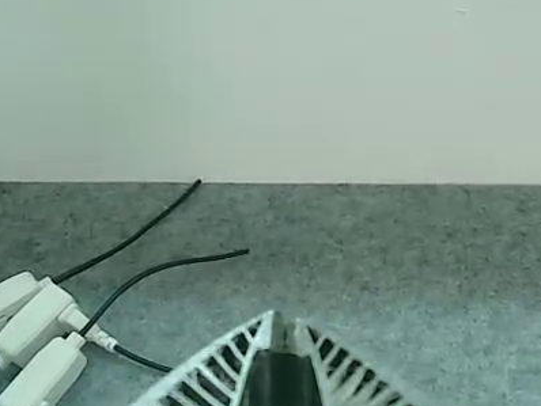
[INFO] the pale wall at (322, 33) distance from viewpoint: 37.2 centimeters
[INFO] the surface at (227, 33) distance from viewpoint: 37.8 centimeters
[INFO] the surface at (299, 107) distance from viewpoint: 42.1 centimeters
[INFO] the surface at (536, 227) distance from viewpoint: 43.9 centimeters
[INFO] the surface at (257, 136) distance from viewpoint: 44.4 centimeters
